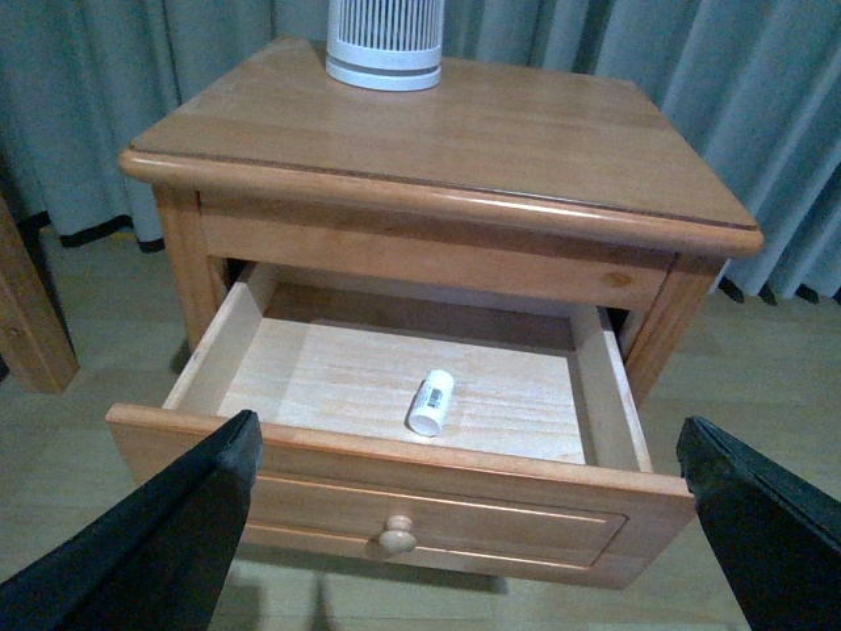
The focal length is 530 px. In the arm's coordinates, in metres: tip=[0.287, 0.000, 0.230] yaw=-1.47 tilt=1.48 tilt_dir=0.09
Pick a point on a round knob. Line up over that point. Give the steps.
Round knob: at (396, 538)
Spot straight below the gripper: below the picture
Gap right in the picture ≈ 0.004 m
Gap up in the picture ≈ 0.129 m
Picture right, in the arm's axes = (cos(yaw), sin(yaw)) = (cos(-1.47), sin(-1.47)) = (0.101, -0.995)
Picture up, in the arm's axes = (-sin(yaw), cos(yaw)) = (0.995, 0.101)
Move = gap right · picture right + gap up · picture up = 0.004 · (0.101, -0.995) + 0.129 · (0.995, 0.101) = (0.129, 0.009) m
New position = tip + move = (0.287, 0.000) + (0.129, 0.009) = (0.416, 0.009) m
Length of the move = √(0.129² + 0.009²) = 0.129 m
Already lined up (within 0.02 m)? 0.129 ≥ 0.02, so no
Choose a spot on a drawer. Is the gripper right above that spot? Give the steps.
Drawer: at (535, 485)
Spot straight below the gripper: below the picture
Gap right in the picture ≈ 0.084 m
Gap up in the picture ≈ 0.131 m
Picture right, in the arm's axes = (cos(yaw), sin(yaw)) = (cos(-1.47), sin(-1.47)) = (0.101, -0.995)
Picture up, in the arm's axes = (-sin(yaw), cos(yaw)) = (0.995, 0.101)
Move = gap right · picture right + gap up · picture up = 0.084 · (0.101, -0.995) + 0.131 · (0.995, 0.101) = (0.139, -0.070) m
New position = tip + move = (0.287, 0.000) + (0.139, -0.070) = (0.426, -0.070) m
Length of the move = √(0.139² + (-0.070)²) = 0.156 m
Lined up (within 0.02 m)? 0.156 ≥ 0.02, so no
